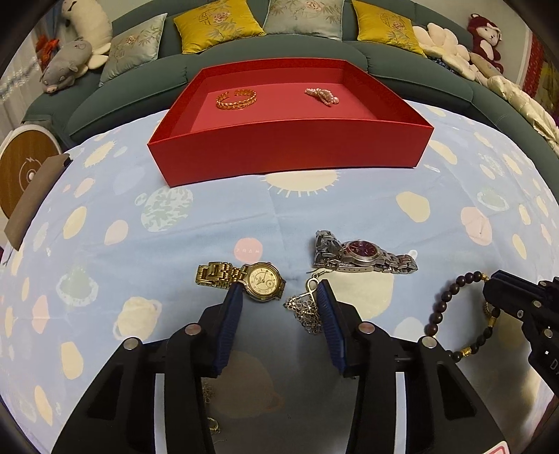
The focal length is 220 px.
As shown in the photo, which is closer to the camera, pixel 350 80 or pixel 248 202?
pixel 248 202

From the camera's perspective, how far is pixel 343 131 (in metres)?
0.144

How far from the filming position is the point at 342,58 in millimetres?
597

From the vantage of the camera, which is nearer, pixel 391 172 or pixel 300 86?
pixel 391 172

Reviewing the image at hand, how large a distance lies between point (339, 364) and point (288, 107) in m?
0.280

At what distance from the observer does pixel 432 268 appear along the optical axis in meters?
0.126

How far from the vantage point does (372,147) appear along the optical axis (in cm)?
15.9

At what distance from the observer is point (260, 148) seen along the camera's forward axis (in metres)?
0.153

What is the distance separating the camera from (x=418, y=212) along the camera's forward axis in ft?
0.500

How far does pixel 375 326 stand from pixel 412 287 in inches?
2.56

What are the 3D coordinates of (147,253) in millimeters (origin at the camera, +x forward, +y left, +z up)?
(140, 100, -14)

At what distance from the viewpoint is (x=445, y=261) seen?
0.128 m

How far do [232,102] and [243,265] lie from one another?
0.745ft

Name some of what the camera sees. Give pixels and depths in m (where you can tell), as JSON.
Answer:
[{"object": "gold braided open cuff", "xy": [237, 99], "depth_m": 0.270}, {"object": "steel watch", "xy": [360, 257], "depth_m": 0.125}, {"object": "dark green sofa", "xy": [268, 48]}, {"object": "pale blue cloth", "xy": [280, 224], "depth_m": 0.150}, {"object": "gold watch", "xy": [245, 279], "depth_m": 0.121}]

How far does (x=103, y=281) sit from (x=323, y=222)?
0.587 ft

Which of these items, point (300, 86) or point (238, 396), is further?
point (300, 86)

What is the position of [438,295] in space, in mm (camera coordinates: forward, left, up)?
(115, -108, -42)

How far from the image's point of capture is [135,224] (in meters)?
0.155
